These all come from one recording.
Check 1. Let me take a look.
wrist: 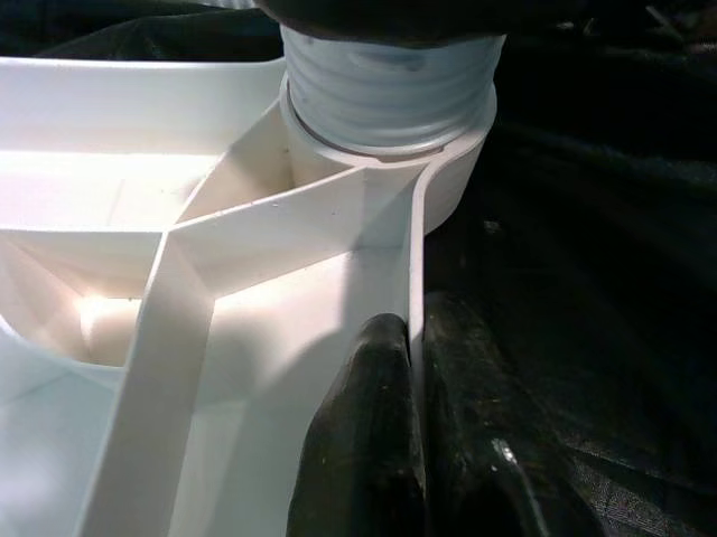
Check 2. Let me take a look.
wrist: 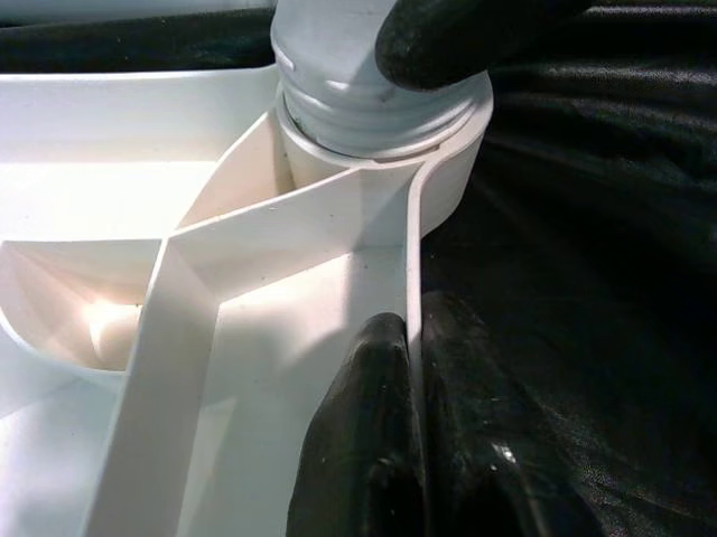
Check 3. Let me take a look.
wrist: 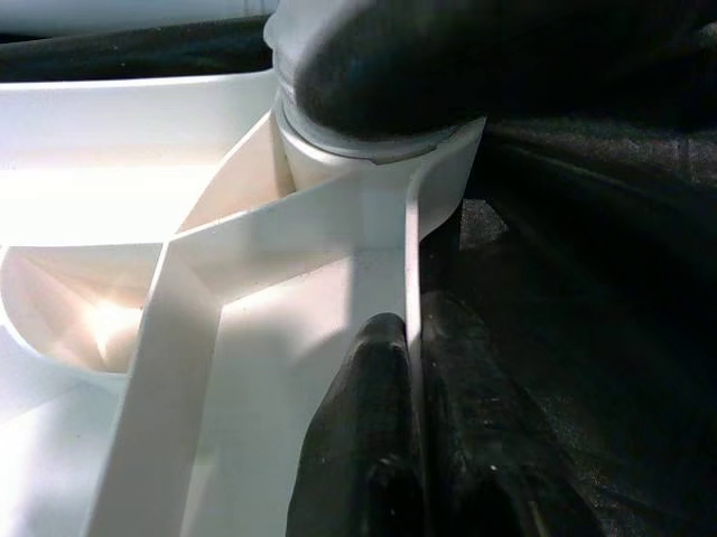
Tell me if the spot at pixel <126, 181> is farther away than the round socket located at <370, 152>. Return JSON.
{"estimate": true}
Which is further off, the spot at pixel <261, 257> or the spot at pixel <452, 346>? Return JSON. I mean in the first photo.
{"estimate": "spot at pixel <261, 257>"}
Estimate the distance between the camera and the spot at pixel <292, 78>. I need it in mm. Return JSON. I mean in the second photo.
{"estimate_mm": 111}
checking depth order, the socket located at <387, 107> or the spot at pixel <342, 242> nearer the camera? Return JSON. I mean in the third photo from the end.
{"estimate": "socket located at <387, 107>"}
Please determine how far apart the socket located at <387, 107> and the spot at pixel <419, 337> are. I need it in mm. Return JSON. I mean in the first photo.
{"estimate_mm": 45}
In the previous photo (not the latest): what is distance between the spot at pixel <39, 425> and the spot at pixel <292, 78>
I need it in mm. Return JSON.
{"estimate_mm": 126}
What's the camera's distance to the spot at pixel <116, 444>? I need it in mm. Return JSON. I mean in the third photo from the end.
{"estimate_mm": 86}
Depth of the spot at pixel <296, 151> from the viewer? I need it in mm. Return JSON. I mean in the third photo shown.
{"estimate_mm": 122}
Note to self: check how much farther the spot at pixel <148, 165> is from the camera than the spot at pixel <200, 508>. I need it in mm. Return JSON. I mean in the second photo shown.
{"estimate_mm": 89}
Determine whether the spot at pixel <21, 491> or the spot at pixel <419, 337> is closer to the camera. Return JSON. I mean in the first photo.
{"estimate": "spot at pixel <419, 337>"}
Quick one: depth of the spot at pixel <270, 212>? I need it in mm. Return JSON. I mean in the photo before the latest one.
{"estimate_mm": 125}
